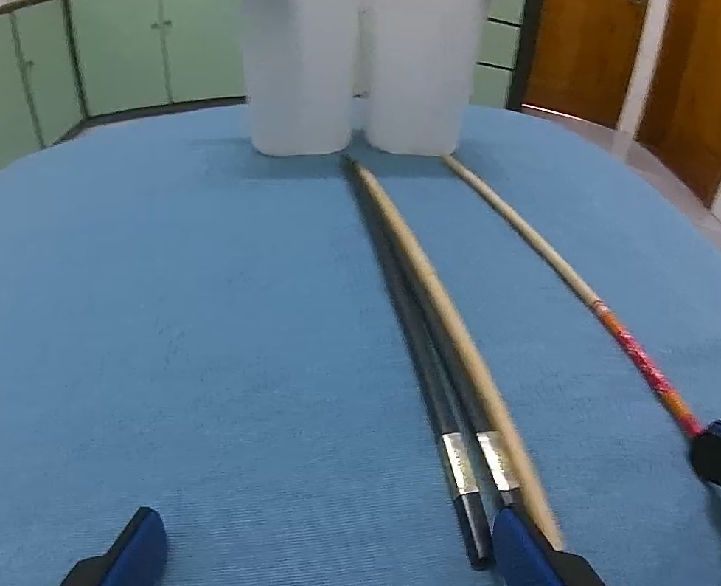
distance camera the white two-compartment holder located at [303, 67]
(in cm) about 23.7 centimetres
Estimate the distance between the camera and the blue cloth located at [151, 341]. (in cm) about 15.5 centimetres
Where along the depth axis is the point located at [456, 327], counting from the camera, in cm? about 16.4 centimetres
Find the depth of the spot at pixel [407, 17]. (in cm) about 22.5 centimetres
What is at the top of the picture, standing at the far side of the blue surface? It is a pair of white, rounded containers standing side by side.
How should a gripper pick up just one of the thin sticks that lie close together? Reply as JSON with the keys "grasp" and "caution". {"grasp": "close the fingers gently across the stick's thin width, near its middle", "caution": "avoid catching or pushing the sticks lying right beside it"}
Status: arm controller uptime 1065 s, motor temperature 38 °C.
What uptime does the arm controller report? 1065 s
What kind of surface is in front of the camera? It is a flat surface with a plain blue, fabric-like covering.
